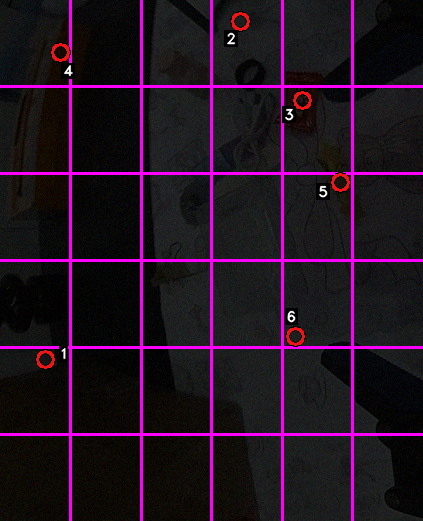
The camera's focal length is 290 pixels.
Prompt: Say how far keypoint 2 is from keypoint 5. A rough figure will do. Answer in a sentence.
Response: Keypoint 2 and keypoint 5 sit about 19 cm from each other.

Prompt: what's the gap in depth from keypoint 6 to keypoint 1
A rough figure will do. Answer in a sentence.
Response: The extra depth of keypoint 1 over keypoint 6 is 87 cm.

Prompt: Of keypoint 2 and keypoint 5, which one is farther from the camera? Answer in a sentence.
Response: Depth comparison of keypoint 5 and keypoint 2: the farther is keypoint 2.

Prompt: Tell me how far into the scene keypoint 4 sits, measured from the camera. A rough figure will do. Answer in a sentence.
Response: Looking through the camera, keypoint 4 is about 32 cm away.

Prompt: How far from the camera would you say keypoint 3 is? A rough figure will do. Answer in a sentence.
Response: The distance from the camera to keypoint 3 is 17 cm.

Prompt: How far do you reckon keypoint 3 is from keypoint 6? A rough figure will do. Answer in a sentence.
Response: The distance of keypoint 3 from keypoint 6 is about 17 cm.

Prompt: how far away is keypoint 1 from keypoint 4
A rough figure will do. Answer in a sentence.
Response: The actual distance between keypoint 4 and keypoint 1 is close to 119 cm.

